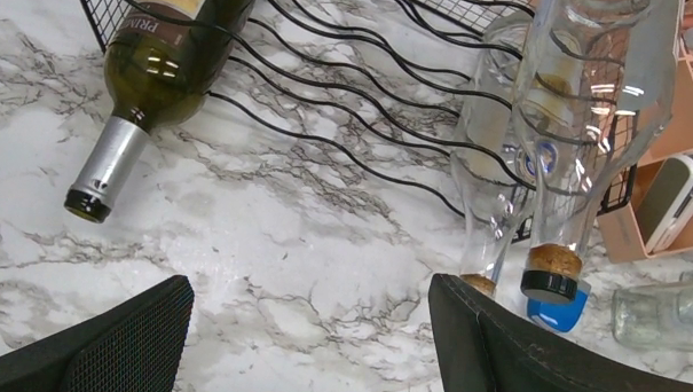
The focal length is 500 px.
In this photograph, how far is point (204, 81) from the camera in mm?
356

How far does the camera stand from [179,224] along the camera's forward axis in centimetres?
38.4

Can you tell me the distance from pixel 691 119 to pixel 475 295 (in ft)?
1.414

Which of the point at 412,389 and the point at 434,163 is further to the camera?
the point at 434,163

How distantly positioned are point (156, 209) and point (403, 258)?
0.677ft

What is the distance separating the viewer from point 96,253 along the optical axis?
1.188ft

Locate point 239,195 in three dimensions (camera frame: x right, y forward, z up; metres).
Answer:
(-0.087, 0.402, 0.000)

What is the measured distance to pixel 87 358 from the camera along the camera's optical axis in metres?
0.083

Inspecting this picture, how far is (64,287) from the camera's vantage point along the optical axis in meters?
0.351

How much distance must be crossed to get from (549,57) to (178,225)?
0.286m

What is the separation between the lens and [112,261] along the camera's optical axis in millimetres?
364

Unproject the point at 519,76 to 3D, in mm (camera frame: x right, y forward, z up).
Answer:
(112, 327, 77)

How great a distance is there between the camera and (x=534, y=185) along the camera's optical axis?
31.0 centimetres

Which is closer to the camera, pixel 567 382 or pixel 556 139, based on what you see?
pixel 567 382

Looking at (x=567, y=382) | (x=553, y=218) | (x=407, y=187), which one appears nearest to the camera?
(x=567, y=382)

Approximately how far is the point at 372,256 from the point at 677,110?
30.5 cm

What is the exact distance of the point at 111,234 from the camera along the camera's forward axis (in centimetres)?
36.8

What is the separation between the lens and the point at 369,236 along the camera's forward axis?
422mm

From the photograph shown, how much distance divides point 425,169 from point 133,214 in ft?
0.819

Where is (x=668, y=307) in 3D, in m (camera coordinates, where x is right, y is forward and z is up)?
(0.314, 0.482, -0.109)

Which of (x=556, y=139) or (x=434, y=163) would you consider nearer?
(x=556, y=139)

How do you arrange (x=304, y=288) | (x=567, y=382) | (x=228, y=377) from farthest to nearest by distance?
(x=304, y=288) > (x=228, y=377) > (x=567, y=382)

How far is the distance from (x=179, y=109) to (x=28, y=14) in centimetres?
16.5
